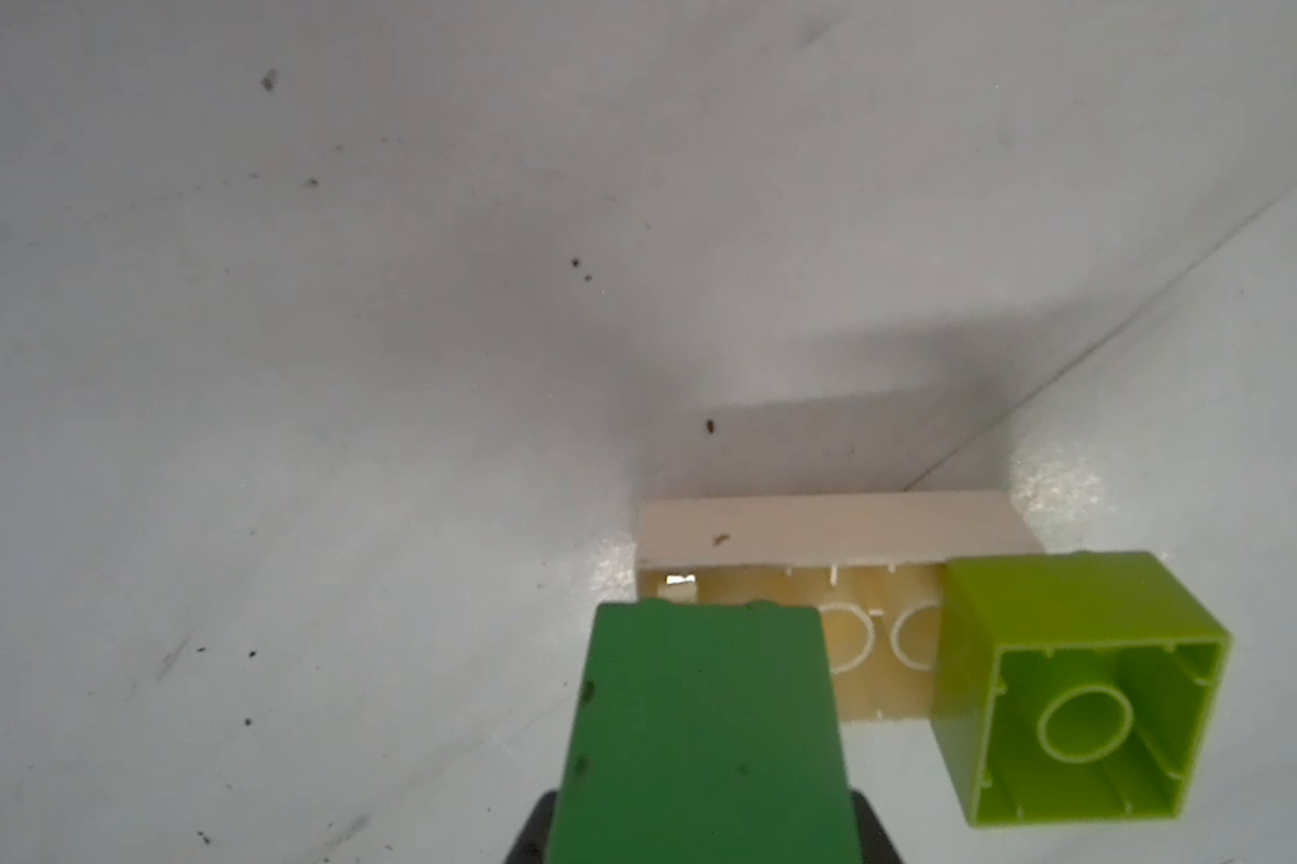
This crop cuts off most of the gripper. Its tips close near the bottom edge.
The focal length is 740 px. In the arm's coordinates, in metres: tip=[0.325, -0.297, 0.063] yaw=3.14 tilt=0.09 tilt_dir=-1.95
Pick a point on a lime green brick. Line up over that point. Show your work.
Lime green brick: at (1078, 688)
Going straight down, the gripper lands at: (708, 836)
Error right in the picture ≈ 0.050 m
Error up in the picture ≈ 0.014 m
Picture right, in the arm's axes = (cos(yaw), sin(yaw)) = (cos(3.14), sin(3.14)) = (-1.000, 0.002)
Picture up, in the arm's axes = (-sin(yaw), cos(yaw)) = (-0.002, -1.000)
Move = error right × picture right + error up × picture up = 0.050 × (-1.000, 0.002) + 0.014 × (-0.002, -1.000) = (-0.050, -0.014) m
Goal = tip + move = (0.325, -0.297) + (-0.050, -0.014) = (0.275, -0.311) m
Length of the move = √((-0.050)² + (-0.014)²) = 0.052 m
Lined up before moving (within 0.02 m)? 0.052 ≥ 0.02, so no
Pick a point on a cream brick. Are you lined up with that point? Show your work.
Cream brick: at (801, 535)
Going straight down, the gripper lands at: (708, 836)
Error right in the picture ≈ 0.016 m
Error up in the picture ≈ 0.022 m
Picture right, in the arm's axes = (cos(yaw), sin(yaw)) = (cos(3.14), sin(3.14)) = (-1.000, 0.002)
Picture up, in the arm's axes = (-sin(yaw), cos(yaw)) = (-0.002, -1.000)
Move = error right × picture right + error up × picture up = 0.016 × (-1.000, 0.002) + 0.022 × (-0.002, -1.000) = (-0.016, -0.022) m
Goal = tip + move = (0.325, -0.297) + (-0.016, -0.022) = (0.309, -0.319) m
Length of the move = √((-0.016)² + (-0.022)²) = 0.027 m
Lined up (within 0.02 m)? 0.027 ≥ 0.02, so no
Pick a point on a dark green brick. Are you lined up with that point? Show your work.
Dark green brick: at (705, 756)
Going straight down, the gripper lands at: (708, 836)
Error right in the picture ≈ -0.001 m
Error up in the picture ≈ 0.016 m
Picture right, in the arm's axes = (cos(yaw), sin(yaw)) = (cos(3.14), sin(3.14)) = (-1.000, 0.002)
Picture up, in the arm's axes = (-sin(yaw), cos(yaw)) = (-0.002, -1.000)
Move = error right × picture right + error up × picture up = -0.001 × (-1.000, 0.002) + 0.016 × (-0.002, -1.000) = (0.001, -0.016) m
Goal = tip + move = (0.325, -0.297) + (0.001, -0.016) = (0.326, -0.313) m
Length of the move = √(0.001² + (-0.016)²) = 0.016 m
Lined up (within 0.02 m)? 0.016 < 0.02, so yes
